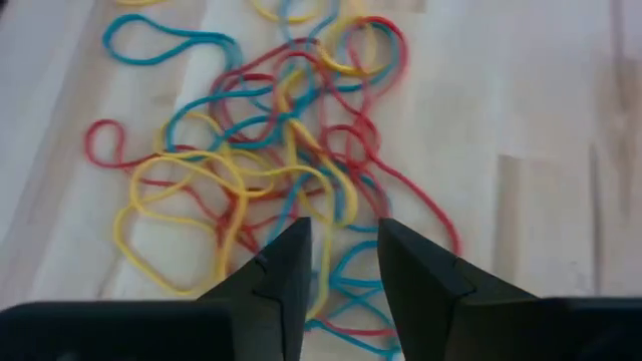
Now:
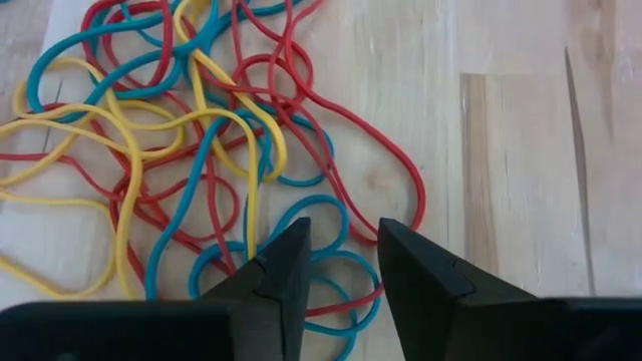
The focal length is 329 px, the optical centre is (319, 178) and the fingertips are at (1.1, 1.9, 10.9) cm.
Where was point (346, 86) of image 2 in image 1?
[404, 155]
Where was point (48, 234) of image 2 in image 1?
[168, 243]
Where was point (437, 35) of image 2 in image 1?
[483, 122]
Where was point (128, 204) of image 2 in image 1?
[234, 230]
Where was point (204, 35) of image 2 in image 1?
[298, 104]
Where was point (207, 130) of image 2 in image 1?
[295, 180]
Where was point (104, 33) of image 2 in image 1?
[225, 97]
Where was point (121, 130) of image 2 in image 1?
[232, 172]
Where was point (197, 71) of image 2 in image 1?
[291, 134]
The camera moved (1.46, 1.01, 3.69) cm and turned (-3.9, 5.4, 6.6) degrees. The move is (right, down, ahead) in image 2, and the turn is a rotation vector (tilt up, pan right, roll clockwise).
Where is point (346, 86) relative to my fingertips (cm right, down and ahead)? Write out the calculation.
In image 1: (404, 155)
Lens distortion: small
Without the rotation = (404, 155) rotated by (3.9, -5.4, -6.6) degrees = (368, 125)
Parallax in y = 125 − 86 = 39 px
Pixels from centre = 125 − 178 = -53 px
Depth = (focal length × move down − pixels from centre × move ahead) / parallax = (329 × 1.01 − (-53) × 3.69) / 39 = (332.29 − (-195.57)) / 39 = 527.86 / 39 = 13.5 cm
Right of the camera = (x − centre x) × depth / focal length = (346 − 319) × 13.5 / 329 = 1.1 cm
Down from the camera = (y − centre y) × depth / focal length = (86 − 178) × 13.5 / 329 = -3.8 cm
From the fingertips = (right, down, depth) − fingertips = (1.1, -3.8, 13.5) − (1.1, 1.9, 10.9) = (0.0, -5.7, 2.6) cm
Between the fingers? no
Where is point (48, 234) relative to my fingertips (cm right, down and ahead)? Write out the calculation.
In image 1: (168, 243)
Lens distortion: small
Without the rotation = (168, 243) rotated by (3.9, -5.4, -6.6) degrees = (139, 242)
Parallax in x = 139 − 48 = 91 px
Pixels from centre = 139 − 319 = -180 px
Depth = (focal length × move right − pixels from centre × move ahead) / parallax = (329 × 1.46 − (-180) × 3.69) / 91 = (480.34 − (-664.2)) / 91 = 1144.54 / 91 = 12.6 cm
Right of the camera = (x − centre x) × depth / focal length = (48 − 319) × 12.6 / 329 = -10.4 cm
Down from the camera = (y − centre y) × depth / focal length = (234 − 178) × 12.6 / 329 = 2.1 cm
From the fingertips = (right, down, depth) − fingertips = (-10.4, 2.1, 12.6) − (1.1, 1.9, 10.9) = (-11.5, 0.2, 1.7) cm
Between the fingers? no
